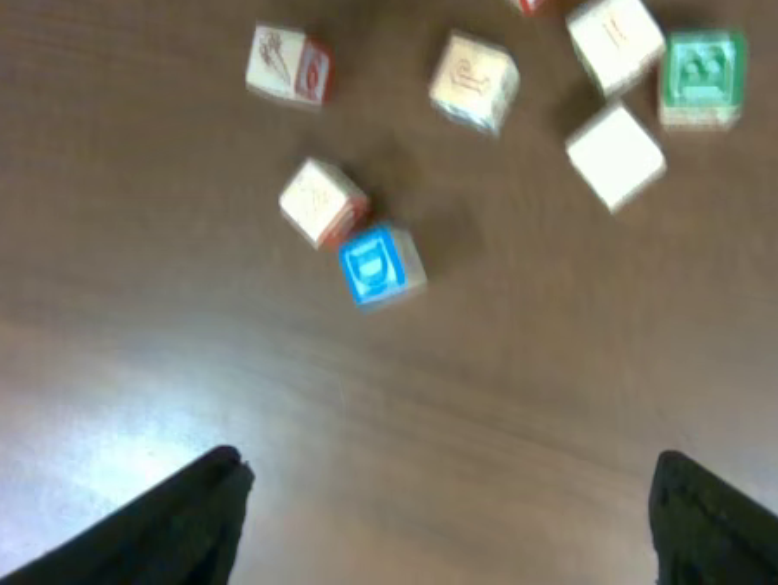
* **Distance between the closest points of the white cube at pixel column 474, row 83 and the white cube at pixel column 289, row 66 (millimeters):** 70
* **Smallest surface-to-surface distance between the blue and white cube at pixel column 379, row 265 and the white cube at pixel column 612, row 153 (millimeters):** 87
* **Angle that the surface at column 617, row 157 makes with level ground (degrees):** 3
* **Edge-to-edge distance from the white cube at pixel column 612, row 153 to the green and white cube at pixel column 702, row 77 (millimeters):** 10
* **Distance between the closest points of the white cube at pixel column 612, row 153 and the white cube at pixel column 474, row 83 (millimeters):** 37
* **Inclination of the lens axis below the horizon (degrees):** 67
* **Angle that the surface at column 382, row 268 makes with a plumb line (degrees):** 88
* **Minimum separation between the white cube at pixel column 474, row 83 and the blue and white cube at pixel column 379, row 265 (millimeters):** 59
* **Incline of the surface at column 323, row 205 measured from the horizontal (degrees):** 1
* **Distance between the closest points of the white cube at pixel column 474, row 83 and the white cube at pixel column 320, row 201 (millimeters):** 57
